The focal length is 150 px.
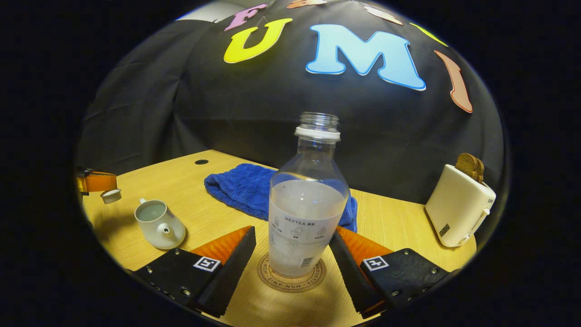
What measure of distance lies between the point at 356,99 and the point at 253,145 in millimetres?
382

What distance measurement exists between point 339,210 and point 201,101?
727mm

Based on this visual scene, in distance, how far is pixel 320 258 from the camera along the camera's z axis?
0.159 metres

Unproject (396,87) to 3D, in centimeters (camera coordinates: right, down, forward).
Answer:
(26.7, -23.5, 24.4)

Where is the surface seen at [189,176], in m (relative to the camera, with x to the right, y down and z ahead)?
(-0.316, 0.032, 0.362)

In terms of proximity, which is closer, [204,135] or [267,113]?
[267,113]

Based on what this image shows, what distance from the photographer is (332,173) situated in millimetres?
89

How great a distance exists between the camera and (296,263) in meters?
0.102

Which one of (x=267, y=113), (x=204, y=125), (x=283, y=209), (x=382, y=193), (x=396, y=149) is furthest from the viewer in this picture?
(x=204, y=125)

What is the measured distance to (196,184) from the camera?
0.328 metres

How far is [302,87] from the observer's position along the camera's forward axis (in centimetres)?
35.4

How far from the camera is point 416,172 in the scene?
11.67 inches

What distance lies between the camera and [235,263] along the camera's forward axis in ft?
0.250

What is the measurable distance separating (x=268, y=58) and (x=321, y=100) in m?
0.262

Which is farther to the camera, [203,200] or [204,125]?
[204,125]

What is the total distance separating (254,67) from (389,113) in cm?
46.5

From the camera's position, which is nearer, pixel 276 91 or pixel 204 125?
pixel 276 91

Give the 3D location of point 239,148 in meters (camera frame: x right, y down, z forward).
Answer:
(-0.210, -0.085, 0.543)

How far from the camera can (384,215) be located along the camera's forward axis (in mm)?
263

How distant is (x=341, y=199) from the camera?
86 mm

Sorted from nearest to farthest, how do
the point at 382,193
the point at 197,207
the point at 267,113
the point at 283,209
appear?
the point at 283,209
the point at 197,207
the point at 382,193
the point at 267,113

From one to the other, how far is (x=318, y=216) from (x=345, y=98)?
1.174ft

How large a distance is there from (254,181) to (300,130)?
0.804 ft
